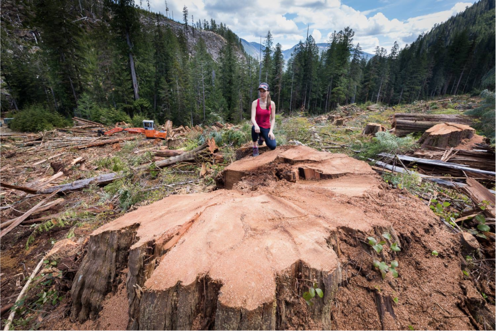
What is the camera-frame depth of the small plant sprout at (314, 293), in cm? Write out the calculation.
Opposite edges: (306, 303), (322, 290)
Physical size parallel to the image plane: about 11.7 cm
Size in the image = sqrt((322 - 306)^2 + (303 - 290)^2) = 21 px
Focal length: about 190 px
Depth = focal length * physical size / size in the image = 190 * 11.7 / 21 = 105.9 cm
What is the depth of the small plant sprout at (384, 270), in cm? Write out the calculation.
Opposite edges: (372, 264), (398, 264)
Physical size parallel to the image plane: about 18.2 cm
Size in the image = 398 - 372 = 26 px
Depth = focal length * physical size / size in the image = 190 * 18.2 / 26 = 133.0 cm
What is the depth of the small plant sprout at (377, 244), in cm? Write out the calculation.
Opposite edges: (366, 238), (385, 244)
Physical size parallel to the image plane: about 13.7 cm
Size in the image = sqrt((385 - 366)^2 + (244 - 238)^2) = 20 px
Depth = focal length * physical size / size in the image = 190 * 13.7 / 20 = 130.2 cm
